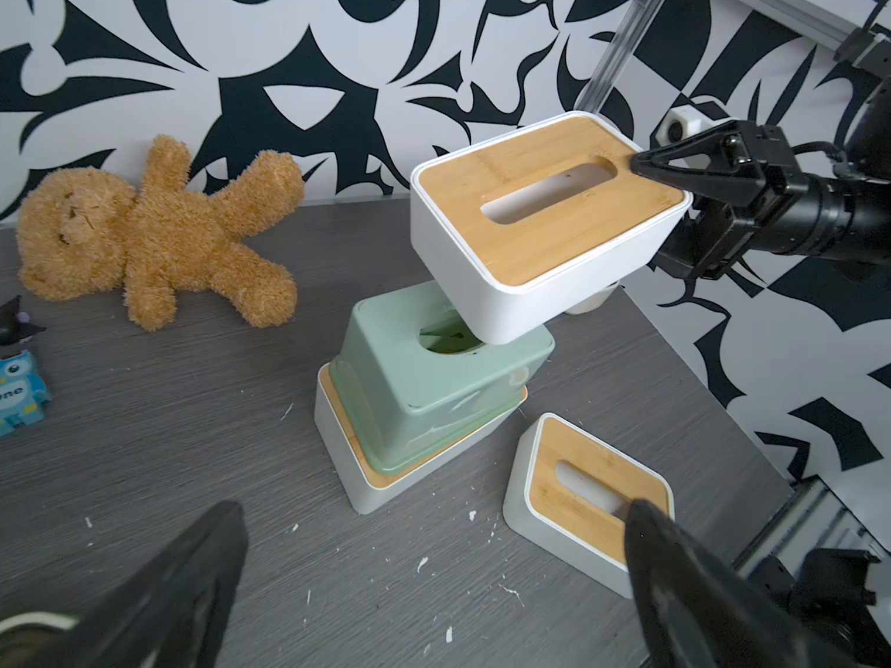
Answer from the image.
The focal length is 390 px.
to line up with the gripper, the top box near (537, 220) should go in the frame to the left.
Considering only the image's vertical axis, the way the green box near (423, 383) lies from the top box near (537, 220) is down.
